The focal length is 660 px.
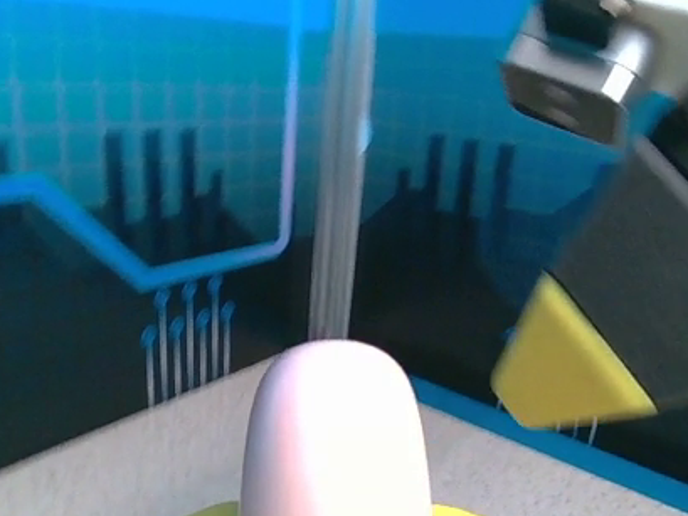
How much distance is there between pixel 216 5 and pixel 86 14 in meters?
0.145

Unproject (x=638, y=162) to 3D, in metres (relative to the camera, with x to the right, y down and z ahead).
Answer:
(0.062, -0.020, 0.142)

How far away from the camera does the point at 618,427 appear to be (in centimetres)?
69.0

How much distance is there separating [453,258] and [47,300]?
1.464 ft

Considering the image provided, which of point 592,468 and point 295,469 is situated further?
point 592,468

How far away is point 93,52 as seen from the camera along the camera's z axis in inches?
22.49

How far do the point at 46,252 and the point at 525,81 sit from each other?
1.593 feet

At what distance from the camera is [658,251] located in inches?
5.40

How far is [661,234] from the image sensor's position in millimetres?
137

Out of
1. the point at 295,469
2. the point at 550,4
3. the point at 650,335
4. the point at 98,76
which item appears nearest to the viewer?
the point at 295,469

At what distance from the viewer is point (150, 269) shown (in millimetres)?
664

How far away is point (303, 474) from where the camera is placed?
0.066 metres

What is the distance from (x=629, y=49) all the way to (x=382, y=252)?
0.661 metres

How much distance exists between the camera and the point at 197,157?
68.2 centimetres

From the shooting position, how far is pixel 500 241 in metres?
0.743

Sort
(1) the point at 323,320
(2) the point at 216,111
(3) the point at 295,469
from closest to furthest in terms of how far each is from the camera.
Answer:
(3) the point at 295,469, (2) the point at 216,111, (1) the point at 323,320

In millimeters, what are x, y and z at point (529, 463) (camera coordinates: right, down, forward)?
(188, 209, 657)

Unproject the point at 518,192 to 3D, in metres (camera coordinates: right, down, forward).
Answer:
(0.189, -0.070, 0.719)

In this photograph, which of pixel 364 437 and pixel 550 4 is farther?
pixel 550 4

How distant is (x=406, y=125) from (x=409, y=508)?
748 millimetres

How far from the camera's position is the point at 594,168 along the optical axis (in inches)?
26.24

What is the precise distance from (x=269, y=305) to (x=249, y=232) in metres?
0.107
